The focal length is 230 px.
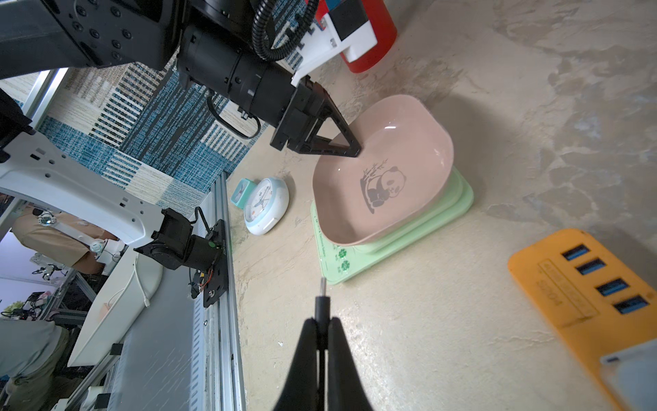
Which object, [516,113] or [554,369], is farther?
[516,113]

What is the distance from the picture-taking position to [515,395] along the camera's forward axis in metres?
0.16

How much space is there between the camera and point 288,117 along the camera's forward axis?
236 millimetres

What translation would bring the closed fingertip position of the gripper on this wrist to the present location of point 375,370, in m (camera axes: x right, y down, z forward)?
(0.049, 0.099, 0.128)

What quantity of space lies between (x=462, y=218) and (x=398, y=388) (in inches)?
6.21

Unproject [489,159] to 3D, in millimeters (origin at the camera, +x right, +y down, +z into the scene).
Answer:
(166, -41, 232)

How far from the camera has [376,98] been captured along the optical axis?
1.284 ft

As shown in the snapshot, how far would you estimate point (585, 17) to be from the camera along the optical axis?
0.744 feet

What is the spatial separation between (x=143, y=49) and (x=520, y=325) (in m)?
0.36

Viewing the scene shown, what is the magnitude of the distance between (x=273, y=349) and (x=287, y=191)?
236mm

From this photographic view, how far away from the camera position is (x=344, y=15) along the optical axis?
219mm

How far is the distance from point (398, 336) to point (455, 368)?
5.1 cm

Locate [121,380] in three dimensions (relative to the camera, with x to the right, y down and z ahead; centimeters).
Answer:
(-52.8, 42.9, 59.8)

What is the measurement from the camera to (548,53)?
23.6 centimetres

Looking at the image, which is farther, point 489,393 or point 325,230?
point 325,230

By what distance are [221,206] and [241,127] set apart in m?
0.23

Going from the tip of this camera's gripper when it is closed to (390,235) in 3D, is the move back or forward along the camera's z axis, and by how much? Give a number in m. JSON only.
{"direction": "forward", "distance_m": 0.139}

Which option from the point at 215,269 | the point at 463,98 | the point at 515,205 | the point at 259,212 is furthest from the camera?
the point at 215,269

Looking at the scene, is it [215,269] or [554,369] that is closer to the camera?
[554,369]

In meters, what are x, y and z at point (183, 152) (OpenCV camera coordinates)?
(-0.421, -0.142, 0.690)

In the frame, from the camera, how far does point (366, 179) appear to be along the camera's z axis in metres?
0.29

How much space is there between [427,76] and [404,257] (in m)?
0.25

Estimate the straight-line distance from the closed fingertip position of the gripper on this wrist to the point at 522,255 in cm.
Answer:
15.6

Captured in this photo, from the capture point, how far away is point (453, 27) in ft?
1.11

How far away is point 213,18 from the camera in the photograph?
20.1 centimetres

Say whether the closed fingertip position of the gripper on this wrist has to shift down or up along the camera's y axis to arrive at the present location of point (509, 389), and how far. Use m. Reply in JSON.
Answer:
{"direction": "down", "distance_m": 0.072}

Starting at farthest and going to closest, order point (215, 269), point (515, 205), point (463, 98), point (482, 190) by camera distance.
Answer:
point (215, 269)
point (463, 98)
point (482, 190)
point (515, 205)
